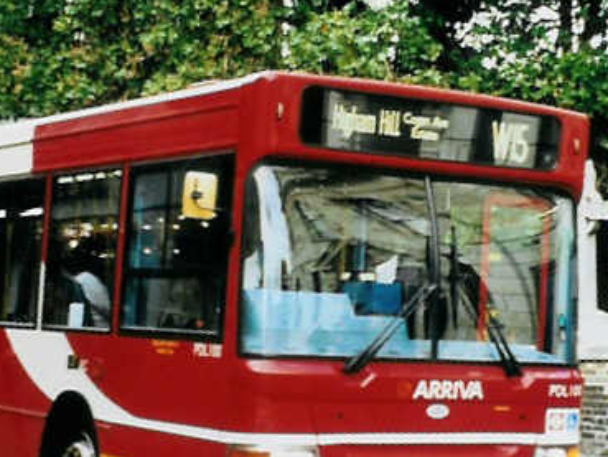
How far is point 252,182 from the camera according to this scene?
809cm

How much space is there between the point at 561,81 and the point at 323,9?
3.52 metres

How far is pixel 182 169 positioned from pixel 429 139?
59.8 inches

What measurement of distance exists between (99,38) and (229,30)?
195 cm

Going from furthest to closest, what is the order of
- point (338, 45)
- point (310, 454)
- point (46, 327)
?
point (338, 45), point (46, 327), point (310, 454)

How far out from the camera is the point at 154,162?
29.9ft

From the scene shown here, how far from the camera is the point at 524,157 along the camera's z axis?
8876mm

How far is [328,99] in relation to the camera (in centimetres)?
829

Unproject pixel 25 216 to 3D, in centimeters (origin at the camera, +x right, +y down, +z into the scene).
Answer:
(-208, -9, 1074)

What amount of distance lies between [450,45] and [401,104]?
539 inches

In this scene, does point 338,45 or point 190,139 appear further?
point 338,45

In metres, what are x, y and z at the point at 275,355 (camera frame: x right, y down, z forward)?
(-0.16, 0.71, 7.99)

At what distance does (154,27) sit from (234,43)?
117 centimetres

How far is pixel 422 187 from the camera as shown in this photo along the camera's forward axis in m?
8.51

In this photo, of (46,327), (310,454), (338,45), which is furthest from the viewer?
(338,45)

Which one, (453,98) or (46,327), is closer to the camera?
(453,98)

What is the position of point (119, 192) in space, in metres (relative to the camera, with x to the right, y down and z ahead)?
(-1.22, -0.24, 9.48)

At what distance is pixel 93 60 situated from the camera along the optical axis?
67.3ft

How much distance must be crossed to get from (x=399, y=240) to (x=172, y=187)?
4.96ft

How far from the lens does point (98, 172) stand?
32.1 feet

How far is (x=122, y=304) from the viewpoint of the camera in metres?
9.28

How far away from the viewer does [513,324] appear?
342 inches

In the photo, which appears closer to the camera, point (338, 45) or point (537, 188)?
point (537, 188)
